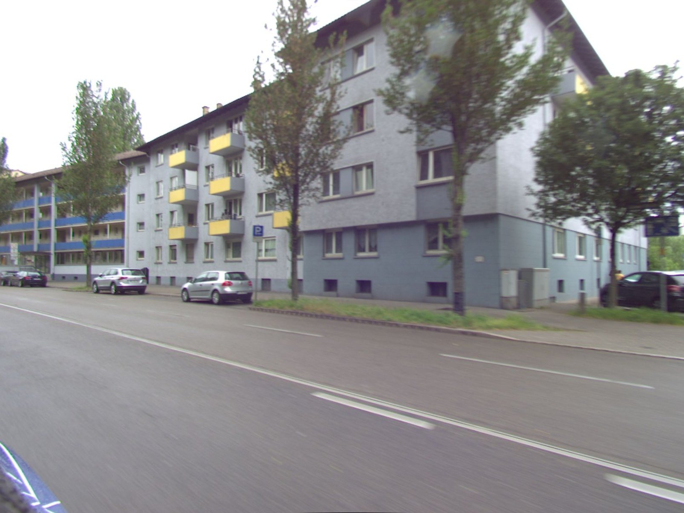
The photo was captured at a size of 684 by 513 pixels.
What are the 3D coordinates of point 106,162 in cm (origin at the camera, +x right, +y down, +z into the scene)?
(-1720, -666, 3168)

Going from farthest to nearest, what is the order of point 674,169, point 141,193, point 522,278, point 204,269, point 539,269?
point 141,193 > point 204,269 > point 539,269 > point 522,278 > point 674,169

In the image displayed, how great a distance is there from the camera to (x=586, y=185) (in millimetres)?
14370

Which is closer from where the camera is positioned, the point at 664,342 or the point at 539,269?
the point at 664,342

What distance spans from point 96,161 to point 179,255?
28.7 ft

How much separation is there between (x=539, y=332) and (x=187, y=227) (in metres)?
26.7

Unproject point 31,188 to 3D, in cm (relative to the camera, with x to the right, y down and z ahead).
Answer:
(-3718, -790, 5227)

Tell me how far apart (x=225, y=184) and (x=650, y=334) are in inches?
931

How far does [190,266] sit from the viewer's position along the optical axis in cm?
3260

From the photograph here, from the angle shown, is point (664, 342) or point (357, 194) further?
point (357, 194)

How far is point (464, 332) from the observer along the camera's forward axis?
10.7 meters

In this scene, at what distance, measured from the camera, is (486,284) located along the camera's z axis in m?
15.1

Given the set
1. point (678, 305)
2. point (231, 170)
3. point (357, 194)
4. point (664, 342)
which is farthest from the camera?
point (231, 170)

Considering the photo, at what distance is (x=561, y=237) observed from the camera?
20451mm

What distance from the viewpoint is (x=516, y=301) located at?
48.9ft

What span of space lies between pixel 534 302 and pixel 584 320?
3.07 metres

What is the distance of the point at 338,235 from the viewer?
20.7 meters

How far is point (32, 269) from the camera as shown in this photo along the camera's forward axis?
178ft

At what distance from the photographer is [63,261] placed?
172ft

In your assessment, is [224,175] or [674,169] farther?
[224,175]

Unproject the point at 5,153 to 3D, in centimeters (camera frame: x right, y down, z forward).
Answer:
(-3537, -1054, 4599)

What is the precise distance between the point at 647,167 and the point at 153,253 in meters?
35.4

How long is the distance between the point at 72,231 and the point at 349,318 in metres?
45.4
